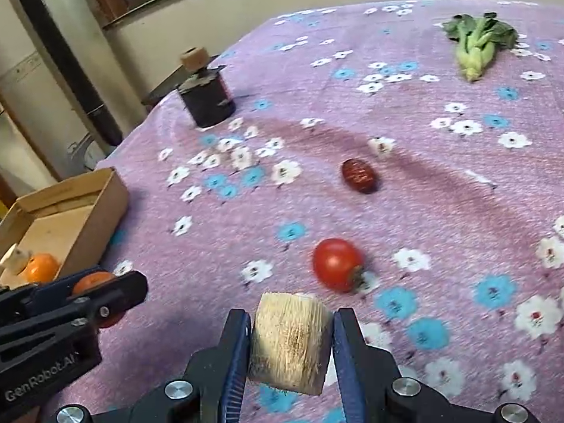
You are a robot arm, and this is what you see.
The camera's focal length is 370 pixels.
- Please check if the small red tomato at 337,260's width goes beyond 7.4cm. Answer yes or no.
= no
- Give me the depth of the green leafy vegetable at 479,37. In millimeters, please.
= 336
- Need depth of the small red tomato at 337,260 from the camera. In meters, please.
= 0.201
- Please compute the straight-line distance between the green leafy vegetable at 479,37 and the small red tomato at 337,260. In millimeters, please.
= 331
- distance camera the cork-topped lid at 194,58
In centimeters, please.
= 38.2
